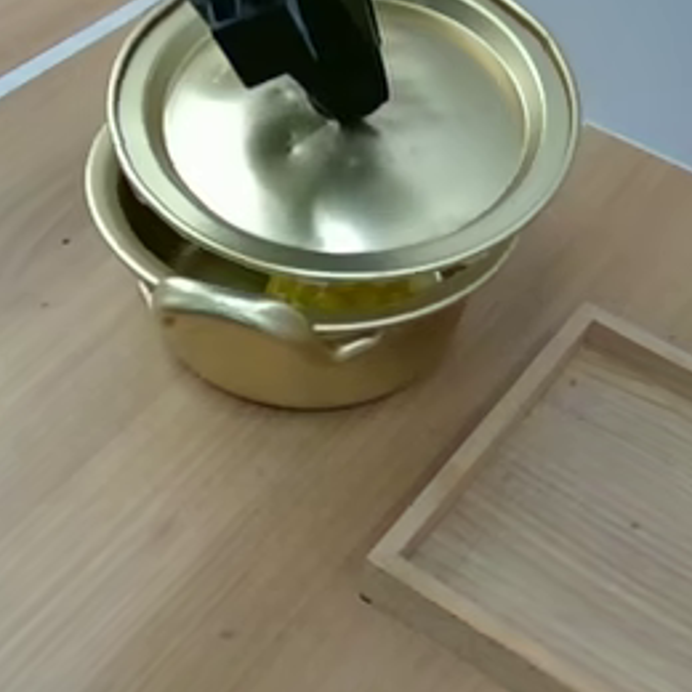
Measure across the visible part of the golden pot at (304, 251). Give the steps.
Real span ≈ 15.7 cm
Edges: (130, 35), (486, 278)
Span in pixels = sqrt((486 - 130)^2 + (278 - 35)^2) = 431 px
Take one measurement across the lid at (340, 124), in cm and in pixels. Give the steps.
Real span ≈ 16.6 cm
Edges: (127, 176), (567, 70)
Span in pixels = sqrt((567 - 127)^2 + (176 - 70)^2) = 453 px
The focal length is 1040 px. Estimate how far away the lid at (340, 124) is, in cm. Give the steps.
Depth = focal length * real span / span in pixels = 1040 * 16.6 / 453 = 38.1 cm
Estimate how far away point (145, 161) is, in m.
0.35
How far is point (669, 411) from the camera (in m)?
0.42
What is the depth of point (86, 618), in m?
0.35
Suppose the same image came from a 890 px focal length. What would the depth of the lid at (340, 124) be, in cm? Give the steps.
Depth = focal length * real span / span in pixels = 890 * 16.6 / 453 = 32.6 cm
